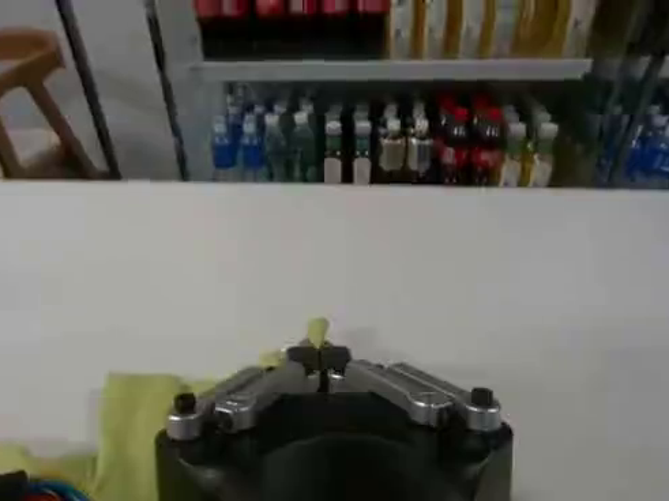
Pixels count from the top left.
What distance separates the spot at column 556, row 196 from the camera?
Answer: The range from the camera to the spot at column 556, row 196 is 369 mm.
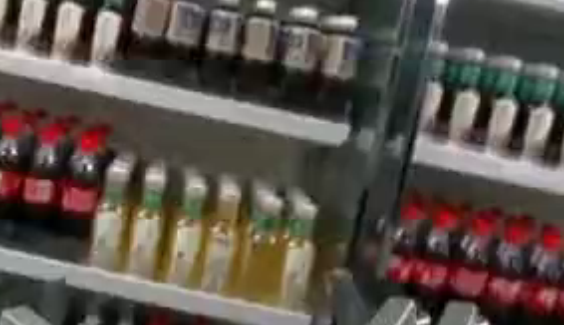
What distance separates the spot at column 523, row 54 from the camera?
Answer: The range from the camera to the spot at column 523, row 54 is 1560 mm.
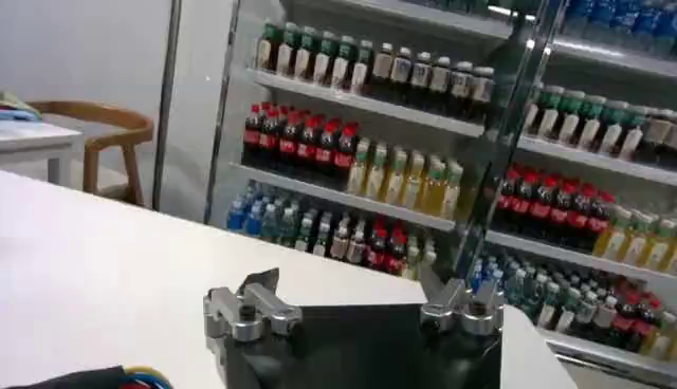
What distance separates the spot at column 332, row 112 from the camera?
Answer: The range from the camera to the spot at column 332, row 112 is 1596 mm.
